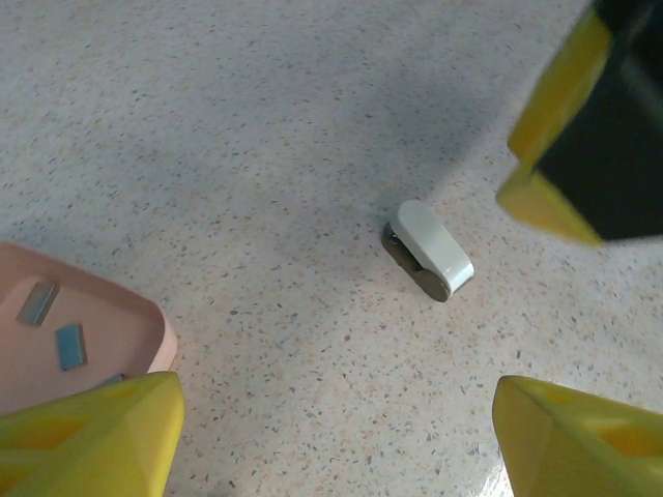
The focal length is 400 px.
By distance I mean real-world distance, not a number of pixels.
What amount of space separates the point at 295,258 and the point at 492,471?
6.88 inches

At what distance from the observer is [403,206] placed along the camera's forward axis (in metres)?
0.250

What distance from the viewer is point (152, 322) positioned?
0.248 meters

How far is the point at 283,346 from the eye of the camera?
0.252m

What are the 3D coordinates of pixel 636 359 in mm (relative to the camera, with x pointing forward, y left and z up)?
(260, -199, -73)

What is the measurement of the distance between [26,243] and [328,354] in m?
0.217

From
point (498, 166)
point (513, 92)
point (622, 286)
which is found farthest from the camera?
point (513, 92)

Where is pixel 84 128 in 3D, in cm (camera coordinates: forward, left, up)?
(31.0, 19.2, 9.2)

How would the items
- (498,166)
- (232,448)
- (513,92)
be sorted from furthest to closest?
(513,92)
(498,166)
(232,448)

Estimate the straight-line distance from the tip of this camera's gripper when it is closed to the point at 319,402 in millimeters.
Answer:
158

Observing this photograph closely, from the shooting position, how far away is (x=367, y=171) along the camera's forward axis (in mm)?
308

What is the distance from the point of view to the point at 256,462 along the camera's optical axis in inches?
8.86

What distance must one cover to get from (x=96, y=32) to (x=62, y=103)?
8.2cm

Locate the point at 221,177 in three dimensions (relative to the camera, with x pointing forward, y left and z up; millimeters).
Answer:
(298, 82, 52)

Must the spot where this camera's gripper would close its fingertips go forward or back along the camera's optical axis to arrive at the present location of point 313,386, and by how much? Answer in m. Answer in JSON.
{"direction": "forward", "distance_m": 0.150}

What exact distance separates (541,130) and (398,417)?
0.174 meters

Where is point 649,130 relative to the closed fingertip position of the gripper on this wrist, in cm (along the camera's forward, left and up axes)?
(1.1, -8.2, 6.5)

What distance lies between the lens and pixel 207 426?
0.758 ft

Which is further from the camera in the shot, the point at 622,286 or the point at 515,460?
the point at 622,286

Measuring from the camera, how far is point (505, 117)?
13.29 inches

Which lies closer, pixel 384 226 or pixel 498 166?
pixel 384 226

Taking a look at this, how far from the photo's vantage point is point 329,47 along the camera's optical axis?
360 millimetres

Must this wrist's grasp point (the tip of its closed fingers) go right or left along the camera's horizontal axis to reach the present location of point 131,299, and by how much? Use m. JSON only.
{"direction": "left", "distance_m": 0.117}

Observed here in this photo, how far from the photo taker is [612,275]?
11.15 inches

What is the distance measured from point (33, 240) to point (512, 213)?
0.971ft

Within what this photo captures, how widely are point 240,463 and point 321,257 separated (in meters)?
0.134

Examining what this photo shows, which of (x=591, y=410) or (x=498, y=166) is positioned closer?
(x=591, y=410)
